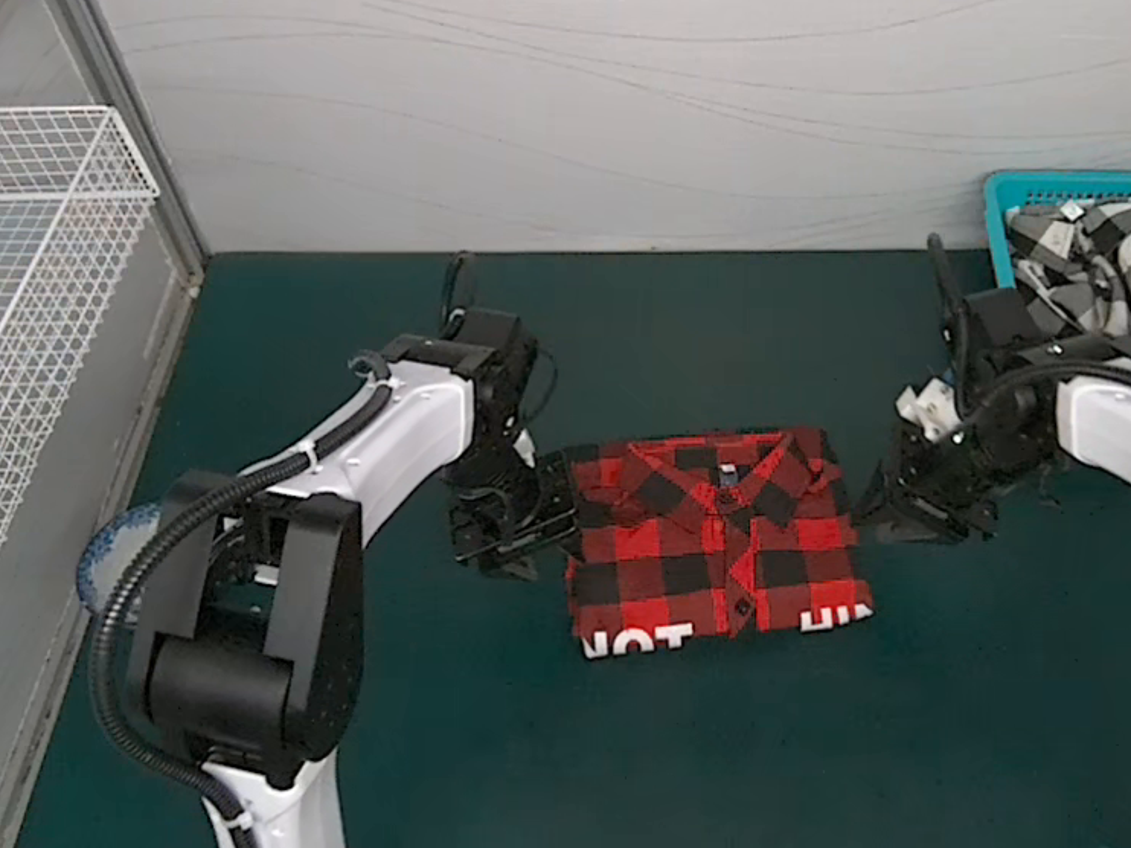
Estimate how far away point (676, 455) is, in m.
1.029
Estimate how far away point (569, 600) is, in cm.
95.4
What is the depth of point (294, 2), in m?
1.030
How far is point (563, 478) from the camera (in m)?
0.867
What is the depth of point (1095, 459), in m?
0.682
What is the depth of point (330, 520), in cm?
51.8
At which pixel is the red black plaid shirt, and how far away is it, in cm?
(671, 540), 95.7 cm
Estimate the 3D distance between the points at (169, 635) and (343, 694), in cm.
8.5
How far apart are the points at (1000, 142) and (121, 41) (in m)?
0.883
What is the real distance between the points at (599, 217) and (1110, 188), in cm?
54.4
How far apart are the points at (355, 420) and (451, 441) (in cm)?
9.5
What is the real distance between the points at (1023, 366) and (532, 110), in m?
0.605
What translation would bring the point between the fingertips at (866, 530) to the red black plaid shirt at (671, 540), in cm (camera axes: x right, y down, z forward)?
-16.4, 1.3, 2.3
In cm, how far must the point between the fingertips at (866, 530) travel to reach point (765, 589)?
9.8
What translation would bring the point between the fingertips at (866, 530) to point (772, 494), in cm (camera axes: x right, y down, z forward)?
-7.4, -2.1, 6.9
